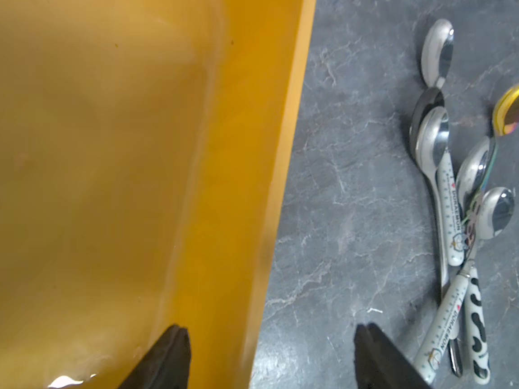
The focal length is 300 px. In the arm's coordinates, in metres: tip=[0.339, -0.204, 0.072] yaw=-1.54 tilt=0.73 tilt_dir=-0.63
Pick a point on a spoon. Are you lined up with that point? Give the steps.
Spoon: pixel (492, 212)
Spot straight below the gripper: (268, 333)
Error right in the picture: about 0.246 m
Error up in the picture: about 0.025 m
Picture right, in the arm's axes = (cos(yaw), sin(yaw)) = (cos(-1.54), sin(-1.54)) = (0.031, -1.000)
Picture up, in the arm's axes = (-sin(yaw), cos(yaw)) = (1.000, 0.031)
Move = error right * picture right + error up * picture up = 0.246 * (0.031, -1.000) + 0.025 * (1.000, 0.031) = (0.033, -0.245) m
Goal = tip + move = (0.339, -0.204) + (0.033, -0.245) = (0.372, -0.449) m
Distance to move = sqrt(0.033^2 + (-0.245)^2) = 0.247 m
Lined up (within 0.02 m)? 0.247 >= 0.02, so no
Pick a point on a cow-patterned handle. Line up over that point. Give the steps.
Cow-patterned handle: pixel (474, 317)
Spot straight below the gripper: (268, 333)
Error right in the picture: about 0.215 m
Error up in the picture: about -0.052 m (measured parallel to the ground, though from here the point appears above the landing spot)
Picture right, in the arm's axes = (cos(yaw), sin(yaw)) = (cos(-1.54), sin(-1.54)) = (0.031, -1.000)
Picture up, in the arm's axes = (-sin(yaw), cos(yaw)) = (1.000, 0.031)
Move = error right * picture right + error up * picture up = 0.215 * (0.031, -1.000) + (-0.052) * (1.000, 0.031) = (-0.045, -0.217) m
Goal = tip + move = (0.339, -0.204) + (-0.045, -0.217) = (0.294, -0.421) m
Distance to move = sqrt((-0.045)^2 + (-0.217)^2) = 0.222 m
Lined up before the move (within 0.02 m)? 0.222 >= 0.02, so no
